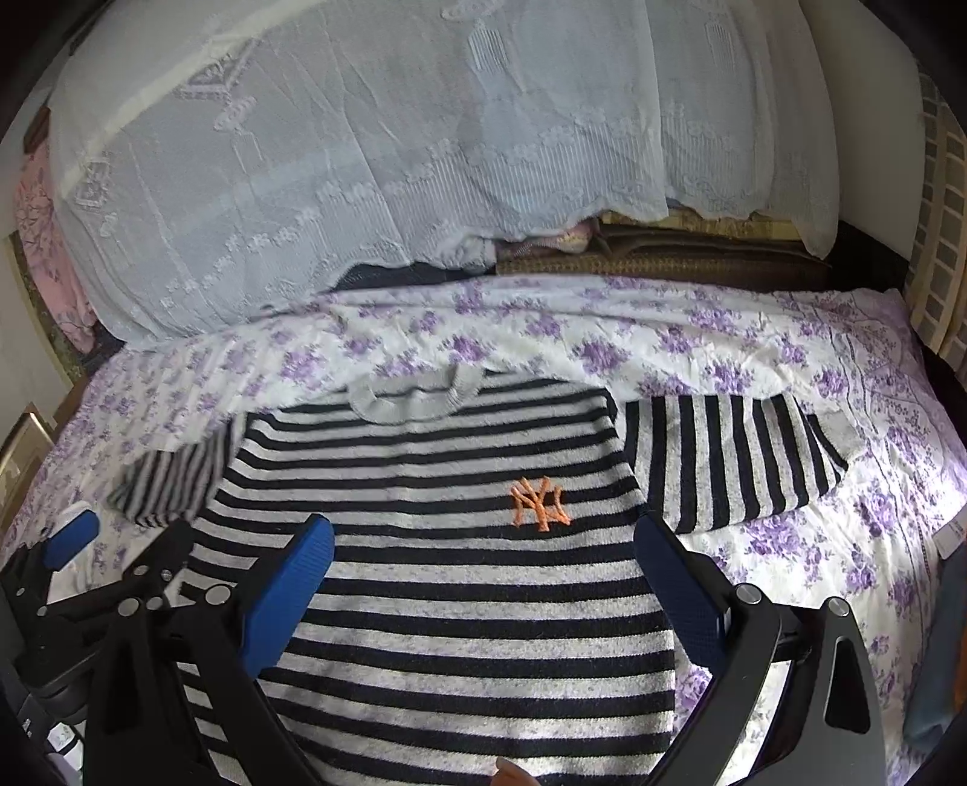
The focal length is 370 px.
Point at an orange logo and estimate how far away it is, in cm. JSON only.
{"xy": [525, 497], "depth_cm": 29.5}
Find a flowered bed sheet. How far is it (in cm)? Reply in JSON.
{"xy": [633, 337], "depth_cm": 39.9}
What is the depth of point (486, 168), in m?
0.487
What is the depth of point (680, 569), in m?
0.079
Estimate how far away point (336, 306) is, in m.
0.552
